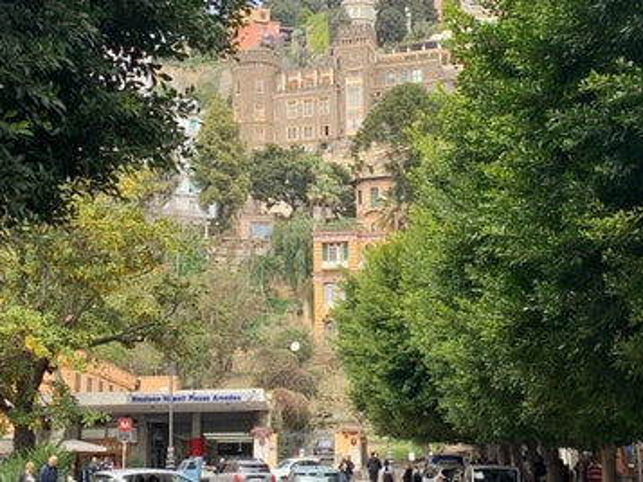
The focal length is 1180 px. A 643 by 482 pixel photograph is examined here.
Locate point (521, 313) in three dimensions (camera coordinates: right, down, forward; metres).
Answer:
(2.31, 0.84, 13.65)

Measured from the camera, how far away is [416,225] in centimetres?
3056

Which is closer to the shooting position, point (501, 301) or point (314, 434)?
point (501, 301)

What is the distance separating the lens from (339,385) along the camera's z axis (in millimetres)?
73263

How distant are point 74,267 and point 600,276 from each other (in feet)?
59.2

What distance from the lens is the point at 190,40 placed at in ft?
31.3

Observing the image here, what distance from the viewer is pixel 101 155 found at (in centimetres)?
910

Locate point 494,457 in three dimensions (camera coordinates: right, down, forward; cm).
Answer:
(817, 1026, 5589)

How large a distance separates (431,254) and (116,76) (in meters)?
14.8

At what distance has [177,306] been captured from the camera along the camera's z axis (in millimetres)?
30451

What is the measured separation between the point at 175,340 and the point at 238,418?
36343 mm

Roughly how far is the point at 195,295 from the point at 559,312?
1865 cm

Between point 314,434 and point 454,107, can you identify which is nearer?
point 454,107

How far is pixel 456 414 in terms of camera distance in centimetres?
2945

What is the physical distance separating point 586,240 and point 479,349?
8.74m

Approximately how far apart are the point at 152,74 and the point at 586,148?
4359 mm

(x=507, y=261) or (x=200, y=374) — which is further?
(x=200, y=374)

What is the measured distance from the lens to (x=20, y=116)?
8.12m

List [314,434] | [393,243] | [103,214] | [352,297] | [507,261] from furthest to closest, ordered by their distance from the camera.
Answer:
[314,434] > [352,297] > [393,243] > [103,214] > [507,261]

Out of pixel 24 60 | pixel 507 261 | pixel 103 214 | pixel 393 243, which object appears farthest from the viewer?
pixel 393 243

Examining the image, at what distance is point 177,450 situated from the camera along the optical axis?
6824 cm

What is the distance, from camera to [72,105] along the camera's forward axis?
8718 millimetres

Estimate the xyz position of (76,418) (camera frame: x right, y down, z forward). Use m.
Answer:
(-6.30, 4.56, 30.32)
